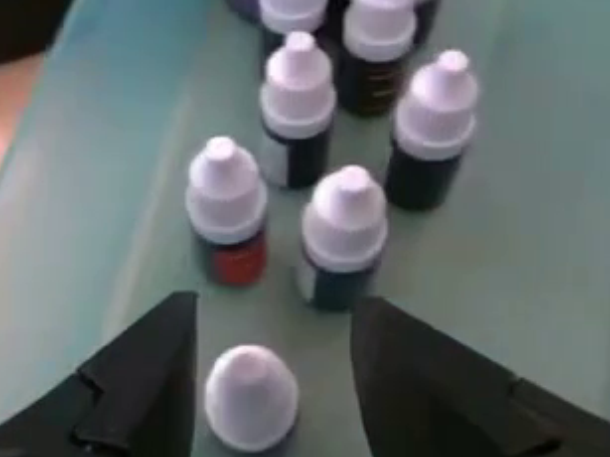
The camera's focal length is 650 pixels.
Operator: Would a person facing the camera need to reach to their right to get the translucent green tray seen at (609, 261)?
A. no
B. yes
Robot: A. no
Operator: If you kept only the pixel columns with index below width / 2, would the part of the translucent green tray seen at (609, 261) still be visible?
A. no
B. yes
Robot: A. no
